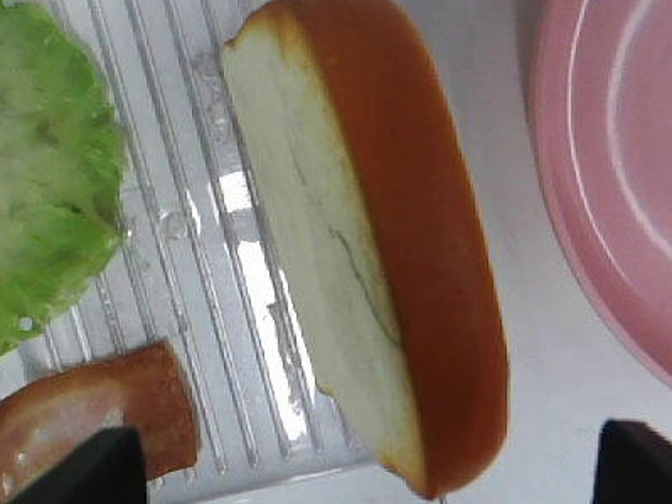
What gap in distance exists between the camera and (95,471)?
10.1 cm

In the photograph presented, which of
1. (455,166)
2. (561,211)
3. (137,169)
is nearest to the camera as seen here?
(455,166)

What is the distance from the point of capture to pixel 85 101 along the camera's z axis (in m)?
0.255

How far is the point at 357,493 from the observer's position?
0.920ft

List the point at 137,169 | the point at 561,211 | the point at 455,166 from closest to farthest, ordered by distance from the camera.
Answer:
the point at 455,166 < the point at 561,211 < the point at 137,169

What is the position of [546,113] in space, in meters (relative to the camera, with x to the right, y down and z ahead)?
(0.061, -0.040, 0.240)

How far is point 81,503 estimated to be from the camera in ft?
0.315

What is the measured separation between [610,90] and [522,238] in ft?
0.172

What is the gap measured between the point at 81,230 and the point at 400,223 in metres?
0.154

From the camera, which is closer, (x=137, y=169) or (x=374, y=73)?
(x=374, y=73)

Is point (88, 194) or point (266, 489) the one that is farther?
point (266, 489)

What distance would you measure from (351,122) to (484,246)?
30 mm

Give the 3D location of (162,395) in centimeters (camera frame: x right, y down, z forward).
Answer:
(-5.6, 4.6, 27.0)

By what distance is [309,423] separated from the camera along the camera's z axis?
0.906 ft

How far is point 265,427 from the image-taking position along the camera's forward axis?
0.277m

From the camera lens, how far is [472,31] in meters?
0.257

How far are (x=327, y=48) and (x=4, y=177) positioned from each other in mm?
145

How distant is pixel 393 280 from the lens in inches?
5.12

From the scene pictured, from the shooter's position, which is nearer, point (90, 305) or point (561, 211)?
point (561, 211)

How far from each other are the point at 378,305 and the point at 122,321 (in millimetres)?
154

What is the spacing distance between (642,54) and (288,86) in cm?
13.8

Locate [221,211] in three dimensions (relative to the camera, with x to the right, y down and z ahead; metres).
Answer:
(-0.036, -0.013, 0.266)

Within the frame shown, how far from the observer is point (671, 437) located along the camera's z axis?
275mm
